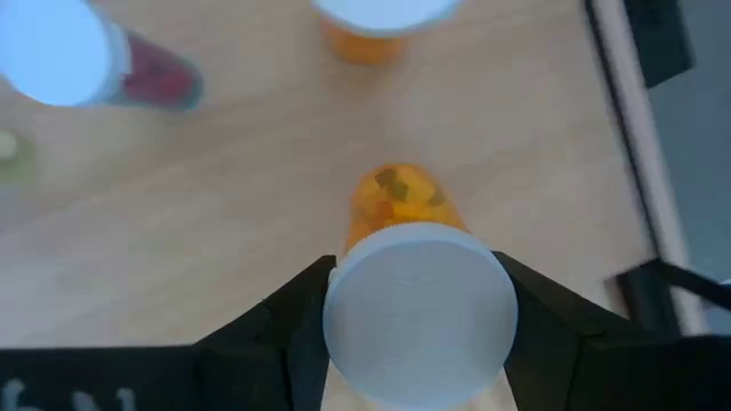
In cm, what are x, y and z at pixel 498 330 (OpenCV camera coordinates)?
(2.7, 2.6, 7.8)

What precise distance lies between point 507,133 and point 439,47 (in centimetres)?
4.6

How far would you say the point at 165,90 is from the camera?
12.3 cm

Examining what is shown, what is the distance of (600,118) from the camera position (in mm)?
160

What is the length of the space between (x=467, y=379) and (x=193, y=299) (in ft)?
0.419

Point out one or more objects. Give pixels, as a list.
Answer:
- orange medicine bottle (402,206)

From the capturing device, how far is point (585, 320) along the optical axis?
0.217ft

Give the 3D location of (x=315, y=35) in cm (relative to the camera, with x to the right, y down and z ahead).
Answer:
(-2.1, -6.7, 14.4)

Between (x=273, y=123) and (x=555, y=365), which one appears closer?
(x=555, y=365)

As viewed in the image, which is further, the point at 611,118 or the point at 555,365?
the point at 611,118

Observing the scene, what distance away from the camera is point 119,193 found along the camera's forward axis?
150 mm

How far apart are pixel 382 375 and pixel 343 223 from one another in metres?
0.086

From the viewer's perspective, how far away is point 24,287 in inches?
6.09

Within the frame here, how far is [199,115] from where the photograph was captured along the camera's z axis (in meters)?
0.147

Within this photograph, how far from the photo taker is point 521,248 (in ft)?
0.550

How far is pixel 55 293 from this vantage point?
15.6 centimetres

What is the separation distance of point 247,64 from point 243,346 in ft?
0.392
